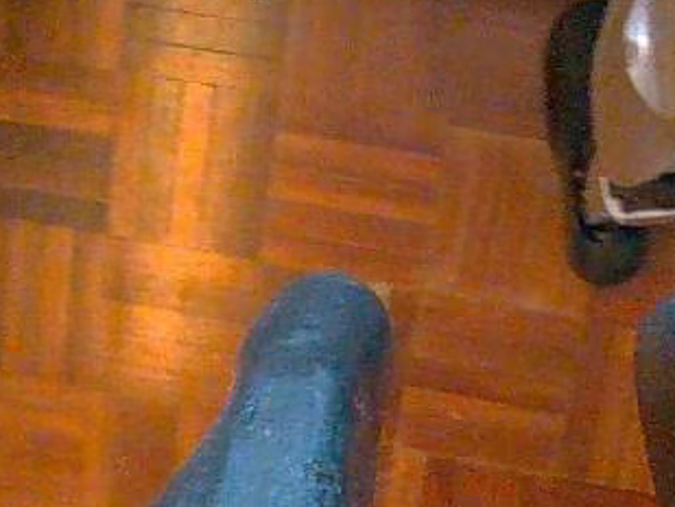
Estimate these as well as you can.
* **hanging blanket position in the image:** Not found.
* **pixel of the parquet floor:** (9, 237)
